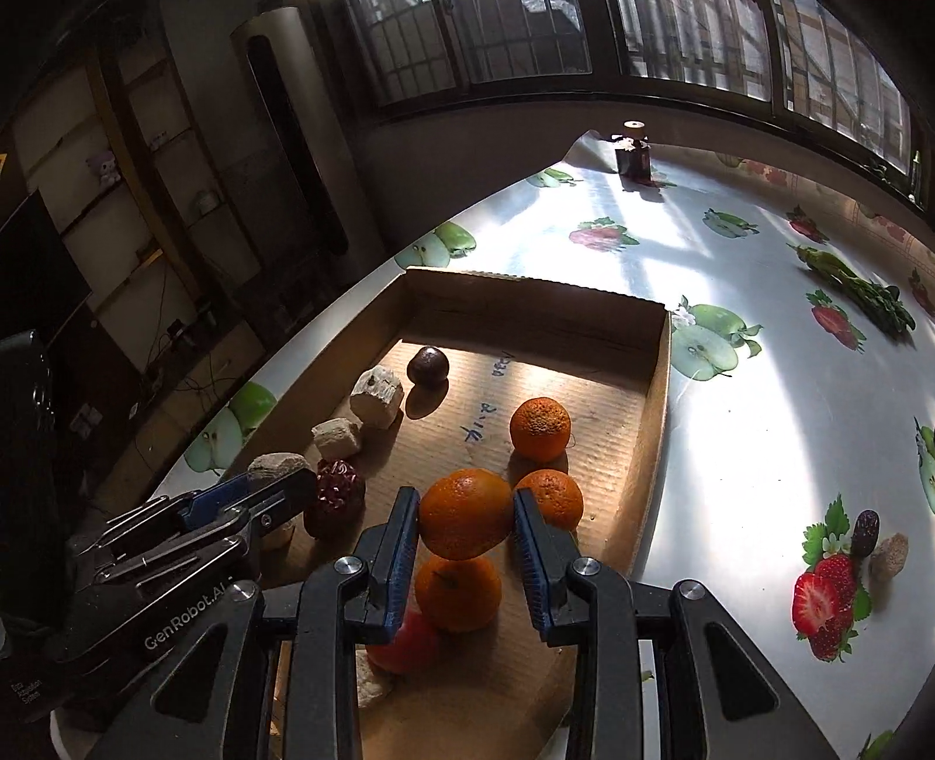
Which sits closer to the camera, the beige chunk at x=378, y=389 or the shallow cardboard box, in this frame?
a) the beige chunk b) the shallow cardboard box
-> a
What does the beige chunk at x=378, y=389 measure across?
a) 2.9 centimeters b) 1.9 centimeters
-> a
